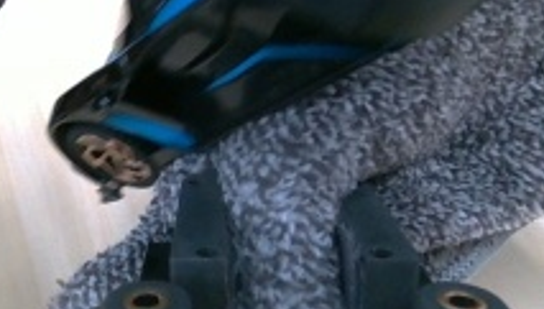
**Compute the depth of the surface at 358,1 in camera coordinates.**
52 millimetres.

**So how far away from us is the surface at 312,172 in this picture?**
92 millimetres.

**Does the surface at 200,261 sit beyond the 40 millimetres mark from the camera? (Y/N)**
Y.

**For this image, is the grey fuzzy cloth near 473,131 less than 70 millimetres away from the camera? (Y/N)**
N.

**camera to the surface at 494,42 distance pls**
112 millimetres.

